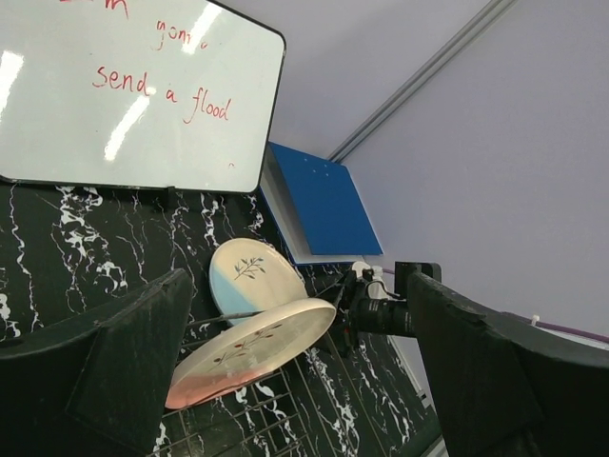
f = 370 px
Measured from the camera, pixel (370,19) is 28.3 inches away.
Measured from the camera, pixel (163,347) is 4.6 inches away.
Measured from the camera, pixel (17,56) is 16.6 inches away.
